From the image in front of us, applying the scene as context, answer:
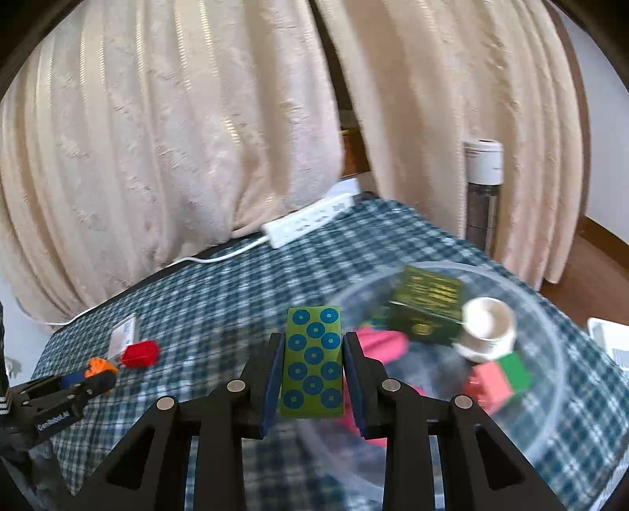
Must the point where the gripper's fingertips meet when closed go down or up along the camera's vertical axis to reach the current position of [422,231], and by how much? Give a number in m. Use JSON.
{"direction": "up", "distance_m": 0.109}

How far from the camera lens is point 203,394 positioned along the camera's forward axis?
21.3cm

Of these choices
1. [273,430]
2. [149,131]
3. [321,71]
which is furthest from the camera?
[149,131]

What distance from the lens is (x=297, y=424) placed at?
0.17m

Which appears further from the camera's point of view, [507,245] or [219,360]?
[507,245]

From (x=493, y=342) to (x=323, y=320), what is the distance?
5.74 inches

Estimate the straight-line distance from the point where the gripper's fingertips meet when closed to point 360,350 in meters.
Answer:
0.03

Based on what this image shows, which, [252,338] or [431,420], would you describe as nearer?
[431,420]

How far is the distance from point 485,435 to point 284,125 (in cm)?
41.5

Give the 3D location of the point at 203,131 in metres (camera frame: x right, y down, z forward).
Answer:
(-0.204, -0.262, 0.347)

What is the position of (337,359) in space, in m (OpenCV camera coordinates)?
(0.010, 0.039, 0.110)

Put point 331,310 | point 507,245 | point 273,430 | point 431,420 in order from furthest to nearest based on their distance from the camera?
1. point 507,245
2. point 273,430
3. point 331,310
4. point 431,420

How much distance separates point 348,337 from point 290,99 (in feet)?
1.19

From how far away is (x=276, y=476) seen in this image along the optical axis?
0.14m

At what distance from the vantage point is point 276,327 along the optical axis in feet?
0.89

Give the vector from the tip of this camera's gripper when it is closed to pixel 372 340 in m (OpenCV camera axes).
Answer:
(0.042, 0.011, 0.047)

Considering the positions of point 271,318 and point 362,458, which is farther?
point 271,318

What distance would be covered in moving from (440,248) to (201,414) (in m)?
0.33

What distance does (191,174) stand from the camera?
361mm

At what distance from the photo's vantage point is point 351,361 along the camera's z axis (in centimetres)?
9.5

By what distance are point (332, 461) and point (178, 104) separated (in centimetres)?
50.6

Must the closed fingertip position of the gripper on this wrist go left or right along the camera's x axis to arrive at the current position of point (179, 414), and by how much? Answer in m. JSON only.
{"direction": "left", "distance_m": 0.046}

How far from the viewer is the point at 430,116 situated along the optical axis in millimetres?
358

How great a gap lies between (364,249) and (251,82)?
1.308ft

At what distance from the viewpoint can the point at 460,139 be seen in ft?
1.17

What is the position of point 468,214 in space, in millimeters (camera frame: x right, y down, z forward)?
(373, -152, 497)

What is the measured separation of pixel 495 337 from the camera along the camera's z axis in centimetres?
16.1
